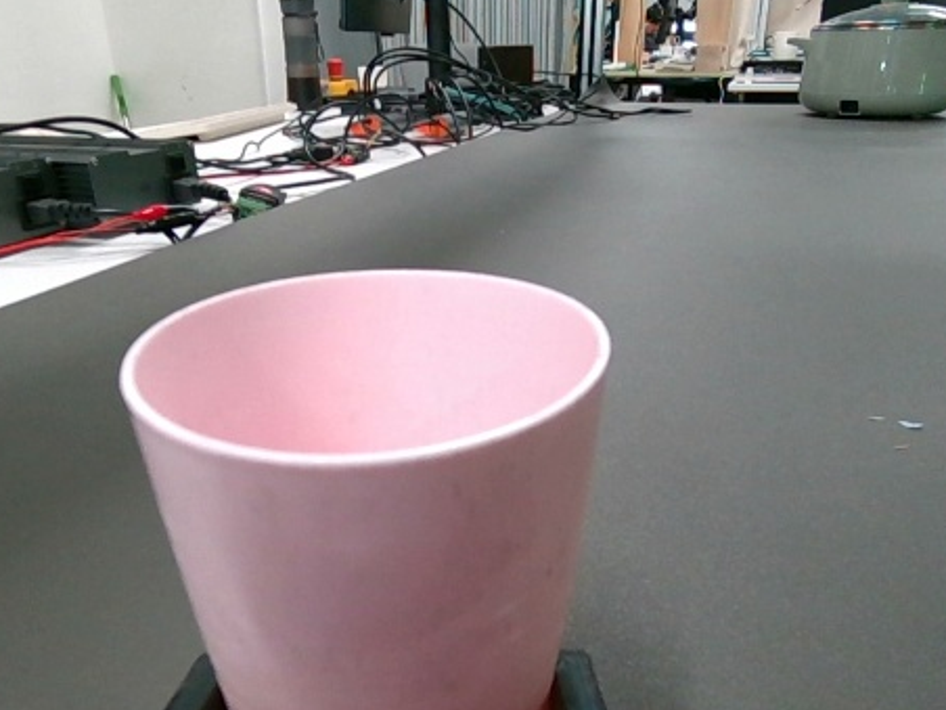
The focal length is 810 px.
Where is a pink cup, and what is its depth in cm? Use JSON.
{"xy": [369, 574], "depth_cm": 9.7}
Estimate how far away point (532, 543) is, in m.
0.11
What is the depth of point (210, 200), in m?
0.67
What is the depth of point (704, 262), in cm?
48.4
